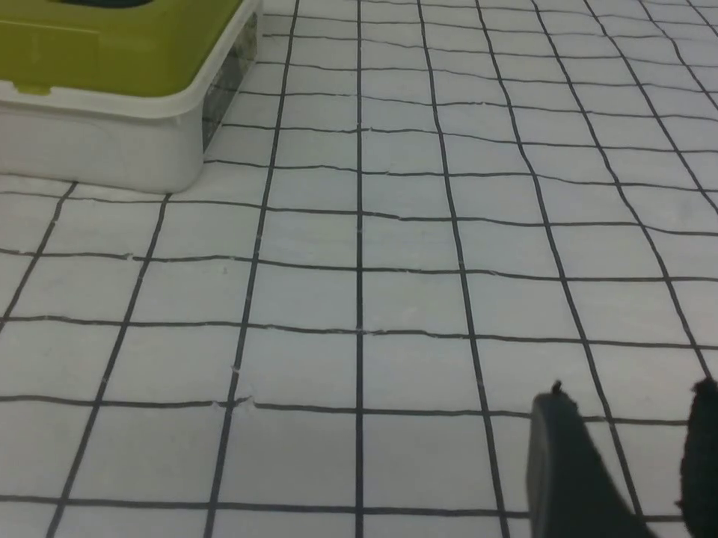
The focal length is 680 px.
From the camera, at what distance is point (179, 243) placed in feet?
1.184

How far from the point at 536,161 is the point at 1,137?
0.313 m

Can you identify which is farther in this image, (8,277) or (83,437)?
(8,277)

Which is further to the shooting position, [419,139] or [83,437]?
[419,139]

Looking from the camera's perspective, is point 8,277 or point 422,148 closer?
point 8,277

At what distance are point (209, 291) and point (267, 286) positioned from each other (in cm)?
2.8

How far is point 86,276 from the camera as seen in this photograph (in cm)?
34.1

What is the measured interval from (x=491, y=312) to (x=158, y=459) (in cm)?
16.4

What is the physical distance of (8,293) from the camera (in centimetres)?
33.1

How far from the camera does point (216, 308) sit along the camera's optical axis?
0.326 meters

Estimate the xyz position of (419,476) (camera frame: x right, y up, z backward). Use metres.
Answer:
(0.023, -0.080, -0.261)

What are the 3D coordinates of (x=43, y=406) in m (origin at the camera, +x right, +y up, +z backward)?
(-0.130, -0.057, -0.282)

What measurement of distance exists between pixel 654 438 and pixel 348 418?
0.125 meters

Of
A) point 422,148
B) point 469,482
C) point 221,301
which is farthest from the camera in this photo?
point 422,148

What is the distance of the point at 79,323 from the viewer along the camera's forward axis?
0.318 m

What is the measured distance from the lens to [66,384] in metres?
0.291

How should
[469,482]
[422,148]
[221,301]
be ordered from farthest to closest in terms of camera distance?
1. [422,148]
2. [221,301]
3. [469,482]

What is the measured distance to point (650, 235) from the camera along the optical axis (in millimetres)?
375

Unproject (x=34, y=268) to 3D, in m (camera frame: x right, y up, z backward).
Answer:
(-0.163, 0.000, -0.345)

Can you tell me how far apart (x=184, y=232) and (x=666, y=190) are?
28.3cm

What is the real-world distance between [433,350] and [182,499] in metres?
0.124

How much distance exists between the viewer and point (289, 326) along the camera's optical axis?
31.7cm

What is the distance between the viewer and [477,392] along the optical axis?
291 millimetres
